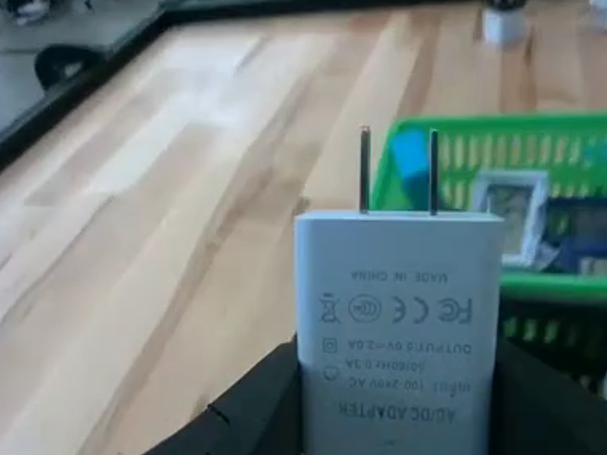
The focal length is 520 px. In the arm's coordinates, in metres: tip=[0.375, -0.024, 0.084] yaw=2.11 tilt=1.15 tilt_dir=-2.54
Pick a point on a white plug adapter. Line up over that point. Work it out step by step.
White plug adapter: at (398, 355)
Going straight down, the gripper lands at: (395, 361)
Gap right in the picture ~ 0.002 m
Gap up in the picture ~ -0.010 m
Picture right, in the arm's axes = (cos(yaw), sin(yaw)) = (cos(2.11), sin(2.11)) = (-0.513, 0.858)
Picture up, in the arm's axes = (-sin(yaw), cos(yaw)) = (-0.858, -0.513)
Move = gap right * picture right + gap up * picture up = 0.002 * (-0.513, 0.858) + (-0.010) * (-0.858, -0.513) = (0.008, 0.007) m
Goal = tip + move = (0.375, -0.024) + (0.008, 0.007) = (0.383, -0.017) m
Distance to move = sqrt(0.008**2 + 0.007**2) = 0.011 m
Lined up before moving (within 0.02 m)? 0.011 < 0.02, so yes
